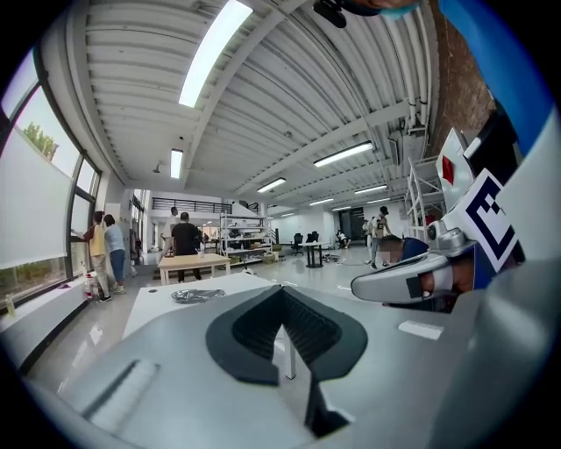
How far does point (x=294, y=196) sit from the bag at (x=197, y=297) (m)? ~5.18m
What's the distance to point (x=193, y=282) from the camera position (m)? ~0.81m
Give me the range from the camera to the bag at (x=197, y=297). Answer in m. ~0.53m
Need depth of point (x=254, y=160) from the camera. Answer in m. ~3.01m
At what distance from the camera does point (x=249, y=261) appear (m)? ~4.61m
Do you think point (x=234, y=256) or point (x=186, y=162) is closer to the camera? point (x=186, y=162)
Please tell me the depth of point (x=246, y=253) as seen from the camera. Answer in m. ~4.94m
